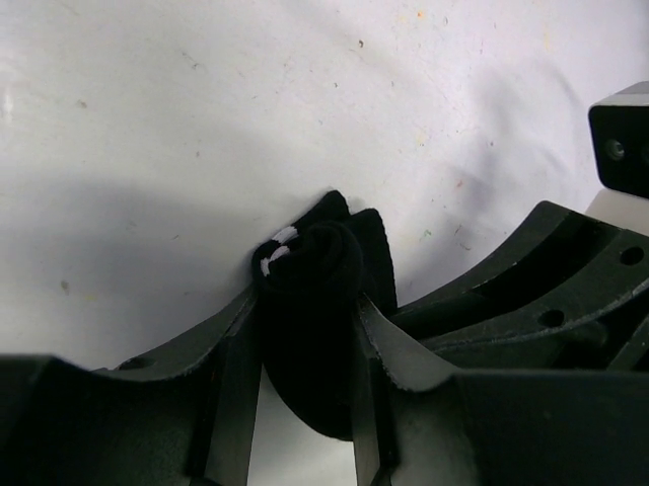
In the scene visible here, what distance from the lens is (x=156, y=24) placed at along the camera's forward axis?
0.12 metres

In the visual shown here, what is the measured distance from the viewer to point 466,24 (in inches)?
8.35

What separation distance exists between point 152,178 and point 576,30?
34.0 centimetres

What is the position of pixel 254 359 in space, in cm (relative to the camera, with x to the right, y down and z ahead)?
(-2.1, 3.5, 12.2)

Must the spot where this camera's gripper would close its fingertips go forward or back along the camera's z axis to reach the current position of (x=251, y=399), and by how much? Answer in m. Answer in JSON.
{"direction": "back", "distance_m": 0.029}

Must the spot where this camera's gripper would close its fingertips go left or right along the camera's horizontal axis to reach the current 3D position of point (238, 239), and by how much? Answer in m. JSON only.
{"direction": "left", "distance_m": 0.025}

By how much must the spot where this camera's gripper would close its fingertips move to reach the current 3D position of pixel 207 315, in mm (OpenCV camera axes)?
(-35, 7, -8)

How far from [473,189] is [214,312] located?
0.17 m

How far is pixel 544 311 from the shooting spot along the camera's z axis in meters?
0.14

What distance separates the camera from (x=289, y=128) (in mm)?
151

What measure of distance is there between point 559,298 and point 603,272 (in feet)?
0.06

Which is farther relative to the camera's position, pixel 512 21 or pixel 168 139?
pixel 512 21

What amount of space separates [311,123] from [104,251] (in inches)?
3.48

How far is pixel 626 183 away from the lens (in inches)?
6.61

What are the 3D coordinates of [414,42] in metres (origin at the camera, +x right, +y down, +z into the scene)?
(0.044, -0.097, 0.188)

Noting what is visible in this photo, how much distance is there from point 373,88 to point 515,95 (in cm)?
13.6

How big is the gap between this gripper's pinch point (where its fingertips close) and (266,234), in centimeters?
2.7

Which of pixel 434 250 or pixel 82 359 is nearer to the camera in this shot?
pixel 82 359

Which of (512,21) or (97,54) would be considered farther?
(512,21)

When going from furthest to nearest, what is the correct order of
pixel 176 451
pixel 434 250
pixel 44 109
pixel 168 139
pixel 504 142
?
pixel 504 142 > pixel 434 250 > pixel 168 139 > pixel 44 109 > pixel 176 451

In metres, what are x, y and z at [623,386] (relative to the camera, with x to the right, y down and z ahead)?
(0.025, 0.012, 0.033)

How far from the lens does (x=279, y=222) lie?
0.15 metres

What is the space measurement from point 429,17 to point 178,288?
17.1cm

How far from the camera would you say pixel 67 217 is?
0.11m

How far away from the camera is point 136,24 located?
11.2 cm

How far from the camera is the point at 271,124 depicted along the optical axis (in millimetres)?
145

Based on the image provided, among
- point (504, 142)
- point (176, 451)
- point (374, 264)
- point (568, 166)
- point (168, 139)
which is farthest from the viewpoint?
point (568, 166)
